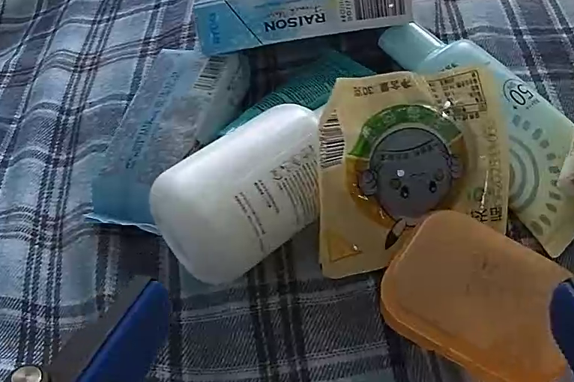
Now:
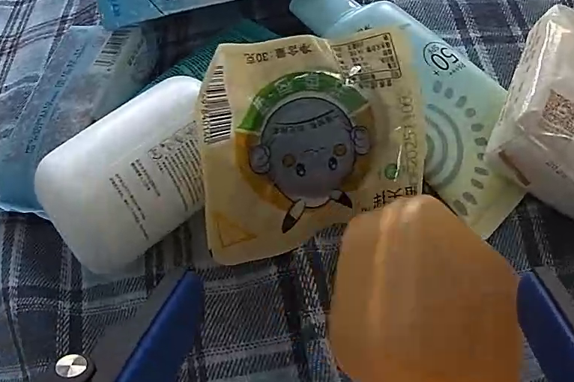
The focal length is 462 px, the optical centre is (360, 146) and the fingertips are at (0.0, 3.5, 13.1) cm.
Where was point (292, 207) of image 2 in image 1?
[394, 225]
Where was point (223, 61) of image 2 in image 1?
[337, 94]
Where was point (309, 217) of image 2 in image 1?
[409, 234]
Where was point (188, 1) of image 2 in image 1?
[287, 33]
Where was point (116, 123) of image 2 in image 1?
[235, 144]
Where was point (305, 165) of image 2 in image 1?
[409, 188]
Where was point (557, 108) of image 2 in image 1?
out of view
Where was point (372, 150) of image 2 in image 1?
[464, 175]
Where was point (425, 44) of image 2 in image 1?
[504, 81]
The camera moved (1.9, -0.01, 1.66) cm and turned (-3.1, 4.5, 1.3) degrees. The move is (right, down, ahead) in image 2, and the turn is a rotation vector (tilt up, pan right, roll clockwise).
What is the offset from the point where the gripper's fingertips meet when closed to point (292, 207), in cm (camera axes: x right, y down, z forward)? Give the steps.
Match in image 1: (394, 225)
Lens distortion: small
With the camera's turn undone = (394, 225) rotated by (3.1, -4.5, -1.3) degrees = (359, 199)
Shift in x = 359 − 292 = 67 px
Pixels from centre = 359 − 360 = -1 px
Depth = (focal length × move right − pixels from centre × move ahead) / shift = (462 × 1.9 − (-1) × 1.66) / 67 = (877.8 − (-1.66)) / 67 = 879.46 / 67 = 13.1 cm
Right of the camera = (x − centre x) × depth / focal length = (292 − 360) × 13.1 / 462 = -1.9 cm
Down from the camera = (y − centre y) × depth / focal length = (207 − 146) × 13.1 / 462 = 1.7 cm
Offset = (right, down, depth) − fingertips = (-1.9, 1.7, 13.1) − (0.0, 3.5, 13.1) = (-1.9, -1.8, 0.0) cm
Would closing now pinch that exact spot? maybe
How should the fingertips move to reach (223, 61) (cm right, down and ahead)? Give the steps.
Match in image 1: (337, 94)
Lens distortion: small
With the camera's turn undone = (337, 94) rotated by (3.1, -4.5, -1.3) degrees = (299, 69)
Shift in x = 299 − 223 = 76 px
Pixels from centre = 299 − 360 = -61 px
Depth = (focal length × move right − pixels from centre × move ahead) / shift = (462 × 1.9 − (-61) × 1.66) / 76 = (877.8 − (-101.26)) / 76 = 979.06 / 76 = 12.9 cm
Right of the camera ≈ -4.0 cm
Down from the camera ≈ -2.5 cm
Offset = (right, down, depth) − fingertips = (-4.0, -2.5, 12.9) − (0.0, 3.5, 13.1) = (-4.0, -6.0, -0.2) cm
Would closing now pinch that exact spot? no
